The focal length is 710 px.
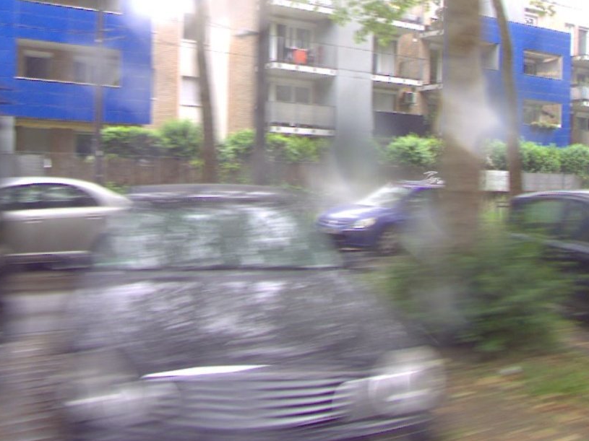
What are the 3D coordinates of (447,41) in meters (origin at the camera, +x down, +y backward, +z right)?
(-1.47, -6.32, 1.27)

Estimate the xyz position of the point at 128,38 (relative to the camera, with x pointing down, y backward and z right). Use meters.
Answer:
(-6.88, -27.03, -6.51)

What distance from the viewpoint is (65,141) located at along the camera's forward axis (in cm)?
2236

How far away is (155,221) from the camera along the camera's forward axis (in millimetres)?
5641

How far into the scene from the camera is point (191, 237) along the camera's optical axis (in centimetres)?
612

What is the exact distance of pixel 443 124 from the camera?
21.1 feet

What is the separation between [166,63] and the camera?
98.7ft

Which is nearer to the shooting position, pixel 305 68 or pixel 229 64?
pixel 229 64

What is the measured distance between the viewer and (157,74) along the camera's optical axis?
1176 inches

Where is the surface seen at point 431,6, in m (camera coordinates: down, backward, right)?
(-1.82, -6.49, 1.18)

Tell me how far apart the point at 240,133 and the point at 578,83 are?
28601 mm

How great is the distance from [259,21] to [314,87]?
2053cm

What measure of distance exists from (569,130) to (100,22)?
1286 inches

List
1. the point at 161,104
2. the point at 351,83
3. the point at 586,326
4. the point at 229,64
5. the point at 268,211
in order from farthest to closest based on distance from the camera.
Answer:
the point at 351,83
the point at 229,64
the point at 161,104
the point at 586,326
the point at 268,211

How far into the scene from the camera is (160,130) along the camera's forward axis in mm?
24693

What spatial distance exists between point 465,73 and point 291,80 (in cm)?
2902

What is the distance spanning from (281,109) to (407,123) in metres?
5.79

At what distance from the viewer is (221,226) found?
20.4 ft

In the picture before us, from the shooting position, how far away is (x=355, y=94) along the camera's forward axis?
35282 millimetres

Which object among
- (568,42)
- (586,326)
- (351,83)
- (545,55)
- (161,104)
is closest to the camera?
(586,326)

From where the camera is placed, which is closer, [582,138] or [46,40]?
[46,40]

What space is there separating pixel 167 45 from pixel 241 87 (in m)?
4.30

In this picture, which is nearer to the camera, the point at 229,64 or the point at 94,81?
the point at 94,81
